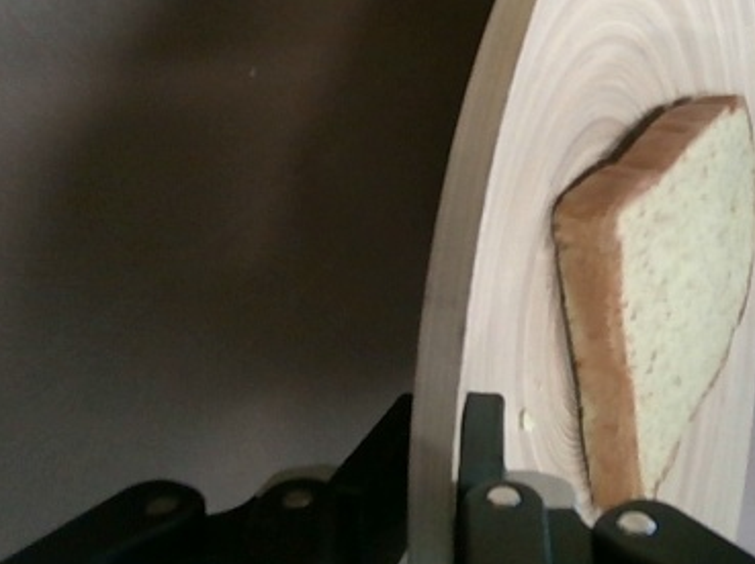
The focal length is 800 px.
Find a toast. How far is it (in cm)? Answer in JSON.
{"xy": [672, 264], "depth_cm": 24.9}
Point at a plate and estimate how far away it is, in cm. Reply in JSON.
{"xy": [625, 60], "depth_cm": 23.8}
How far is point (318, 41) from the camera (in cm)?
19.9
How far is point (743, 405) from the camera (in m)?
0.353
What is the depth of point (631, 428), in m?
0.242
